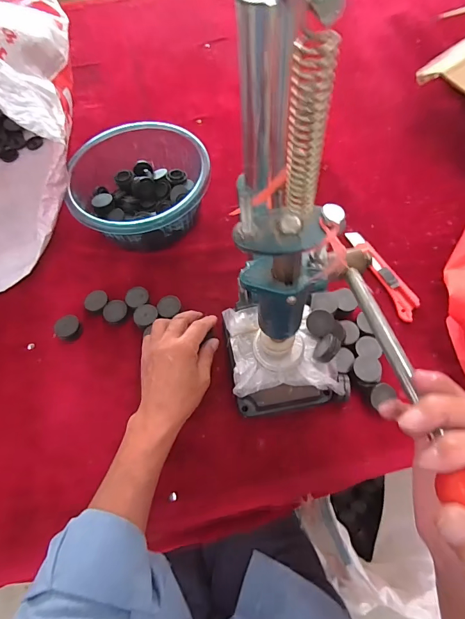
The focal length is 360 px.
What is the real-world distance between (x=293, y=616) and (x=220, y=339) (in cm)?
33.7

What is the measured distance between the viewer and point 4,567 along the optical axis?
394mm

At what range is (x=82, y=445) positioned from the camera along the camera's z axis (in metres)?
0.443

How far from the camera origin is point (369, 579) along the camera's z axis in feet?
1.773

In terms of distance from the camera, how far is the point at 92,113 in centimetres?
74.4

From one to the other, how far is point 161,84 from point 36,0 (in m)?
0.402

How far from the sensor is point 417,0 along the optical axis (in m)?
0.860

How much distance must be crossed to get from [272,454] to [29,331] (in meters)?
0.376

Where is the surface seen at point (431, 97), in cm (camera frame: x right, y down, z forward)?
(38.9, -41.6, 71.3)

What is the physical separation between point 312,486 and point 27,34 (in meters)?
0.818

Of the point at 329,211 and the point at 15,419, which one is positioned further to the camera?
the point at 15,419

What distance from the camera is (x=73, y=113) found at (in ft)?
2.417

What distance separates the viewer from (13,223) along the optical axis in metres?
0.606

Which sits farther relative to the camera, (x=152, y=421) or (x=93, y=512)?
(x=152, y=421)

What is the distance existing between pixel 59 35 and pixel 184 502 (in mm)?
882

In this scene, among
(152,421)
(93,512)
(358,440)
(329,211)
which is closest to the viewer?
(329,211)

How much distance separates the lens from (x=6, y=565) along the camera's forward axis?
0.395 meters

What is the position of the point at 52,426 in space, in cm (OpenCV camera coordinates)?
(-22.4, 14.6, 45.4)

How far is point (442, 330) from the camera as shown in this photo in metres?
0.471

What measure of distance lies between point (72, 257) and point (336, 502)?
2.403 feet

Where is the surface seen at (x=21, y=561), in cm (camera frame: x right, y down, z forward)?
(-23.0, 27.5, 39.8)

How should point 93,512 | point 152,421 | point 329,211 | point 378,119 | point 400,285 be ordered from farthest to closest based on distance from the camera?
point 378,119
point 400,285
point 152,421
point 93,512
point 329,211

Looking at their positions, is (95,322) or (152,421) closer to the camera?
(152,421)
